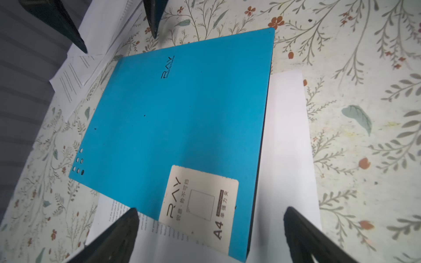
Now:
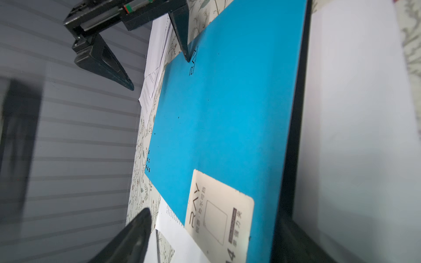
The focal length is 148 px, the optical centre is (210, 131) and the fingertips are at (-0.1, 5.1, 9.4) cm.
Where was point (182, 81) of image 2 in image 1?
[148, 80]
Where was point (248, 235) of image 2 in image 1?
[234, 205]
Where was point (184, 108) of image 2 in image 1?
[151, 106]
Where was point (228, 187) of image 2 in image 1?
[214, 175]
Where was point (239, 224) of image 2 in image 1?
[226, 200]
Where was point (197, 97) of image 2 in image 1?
[171, 99]
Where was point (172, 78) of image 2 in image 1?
[129, 73]
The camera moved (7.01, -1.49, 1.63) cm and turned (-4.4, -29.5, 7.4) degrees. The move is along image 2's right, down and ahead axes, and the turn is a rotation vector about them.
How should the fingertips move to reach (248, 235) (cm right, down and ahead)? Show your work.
In image 1: (234, 205)
Lens distortion: small
With the camera's turn undone = (234, 205) rotated by (4.4, 29.5, -7.4) degrees = (338, 199)
Parallax in x = 338 - 248 = 90 px
Pixels from centre = 338 - 210 = 128 px
Depth = (focal length × move right - pixels from centre × move ahead) / parallax = (148 × 7.01 - 128 × 1.63) / 90 = (1037.48 - 208.64) / 90 = 828.84 / 90 = 9.2 cm
Right of the camera ≈ 2.4 cm
Down from the camera ≈ 6.1 cm
Offset = (right, down, depth) - fingertips = (2.4, 6.1, 9.2) - (-0.1, 5.1, 9.4) = (2.5, 1.0, -0.2) cm
Between the fingers? maybe
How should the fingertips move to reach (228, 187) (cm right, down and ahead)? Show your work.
In image 1: (214, 175)
Lens distortion: small
With the camera's turn undone = (214, 175) rotated by (4.4, 29.5, -7.4) degrees = (304, 163)
Parallax in x = 304 - 228 = 76 px
Pixels from centre = 304 - 210 = 94 px
Depth = (focal length × move right - pixels from centre × move ahead) / parallax = (148 × 7.01 - 94 × 1.63) / 76 = (1037.48 - 153.22) / 76 = 884.26 / 76 = 11.6 cm
Right of the camera ≈ 1.4 cm
Down from the camera ≈ 4.1 cm
Offset = (right, down, depth) - fingertips = (1.4, 4.1, 11.6) - (-0.1, 5.1, 9.4) = (1.5, -1.0, 2.2) cm
Between the fingers? no
